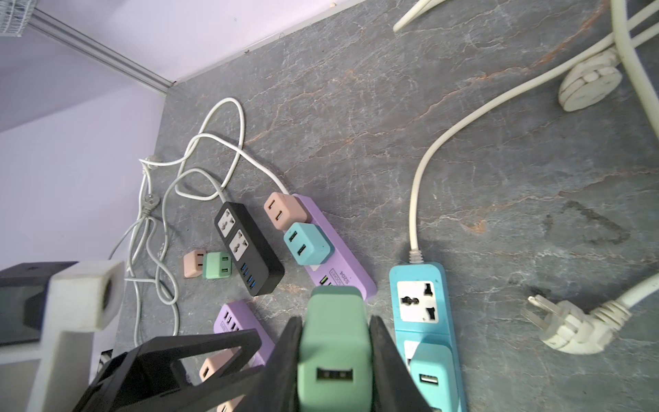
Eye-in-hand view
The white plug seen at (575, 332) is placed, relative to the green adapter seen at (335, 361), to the right in this shot.
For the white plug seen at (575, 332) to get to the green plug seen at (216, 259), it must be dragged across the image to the left.
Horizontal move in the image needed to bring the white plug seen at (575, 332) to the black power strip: left.
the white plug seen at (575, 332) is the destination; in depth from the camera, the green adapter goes farther
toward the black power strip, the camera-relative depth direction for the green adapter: farther
